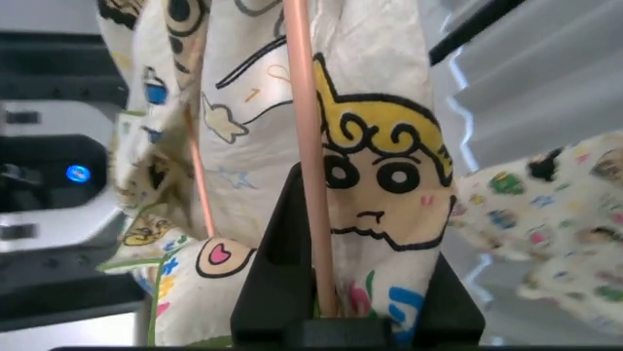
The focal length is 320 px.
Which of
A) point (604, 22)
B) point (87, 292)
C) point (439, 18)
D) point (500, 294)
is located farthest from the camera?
point (439, 18)

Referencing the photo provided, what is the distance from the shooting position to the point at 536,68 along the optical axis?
1177 mm

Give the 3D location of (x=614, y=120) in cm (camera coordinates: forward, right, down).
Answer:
(95.4, 95.3, -16.8)

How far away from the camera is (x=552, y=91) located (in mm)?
1134

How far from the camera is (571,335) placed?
1.007 meters

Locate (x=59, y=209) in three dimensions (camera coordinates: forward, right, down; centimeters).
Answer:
(29.4, -23.4, 3.3)

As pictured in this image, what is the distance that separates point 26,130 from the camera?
0.957ft

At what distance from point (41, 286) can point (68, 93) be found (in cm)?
18.9

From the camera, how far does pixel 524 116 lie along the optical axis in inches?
48.49

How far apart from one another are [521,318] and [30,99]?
1.526 m

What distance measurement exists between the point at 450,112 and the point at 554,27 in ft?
1.624

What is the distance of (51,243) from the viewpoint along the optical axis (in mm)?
279

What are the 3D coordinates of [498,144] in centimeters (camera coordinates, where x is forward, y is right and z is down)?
(133.3, 82.1, -12.9)

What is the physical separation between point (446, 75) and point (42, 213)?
5.417 ft

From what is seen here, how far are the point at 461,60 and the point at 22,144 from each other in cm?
169.5

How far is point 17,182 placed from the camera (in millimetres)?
287

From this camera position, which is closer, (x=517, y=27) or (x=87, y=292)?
(x=87, y=292)

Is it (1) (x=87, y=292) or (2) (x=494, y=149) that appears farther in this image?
(2) (x=494, y=149)

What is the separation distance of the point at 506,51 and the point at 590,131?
1.620 feet

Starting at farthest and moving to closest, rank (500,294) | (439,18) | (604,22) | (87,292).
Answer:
(439,18) → (500,294) → (604,22) → (87,292)

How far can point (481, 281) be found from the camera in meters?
1.319

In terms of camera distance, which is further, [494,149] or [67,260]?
[494,149]

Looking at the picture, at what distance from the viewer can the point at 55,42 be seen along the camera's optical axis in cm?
30.7
